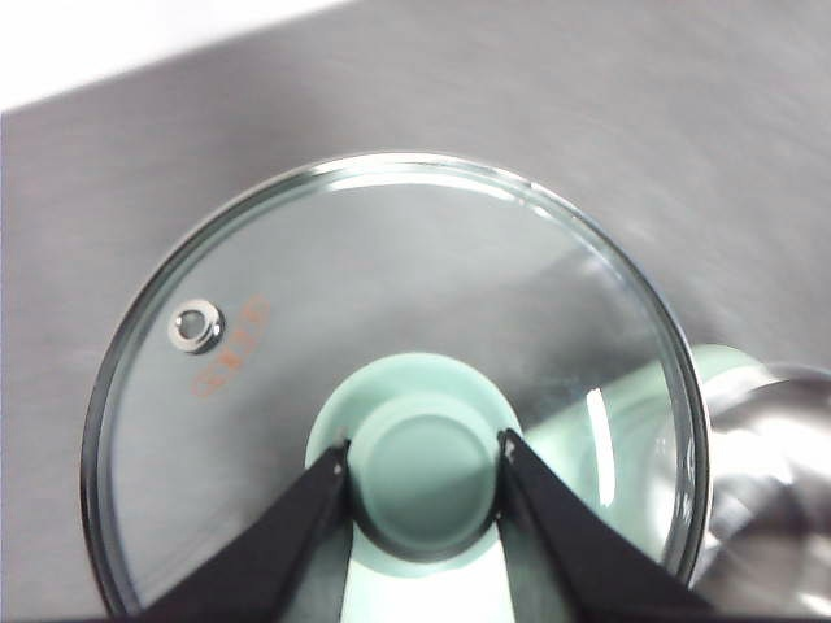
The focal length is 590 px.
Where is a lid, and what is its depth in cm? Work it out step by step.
Location: (353, 262)
Endpoints: (95, 386), (696, 386)
Apparent size = 696 - 95 = 601 px
True size ≈ 14.8 cm
Depth = focal length · true size / apparent size = 590 · 14.8 / 601 = 14.5 cm
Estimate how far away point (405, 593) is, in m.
0.136
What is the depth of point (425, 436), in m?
0.106
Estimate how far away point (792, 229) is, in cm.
46.9
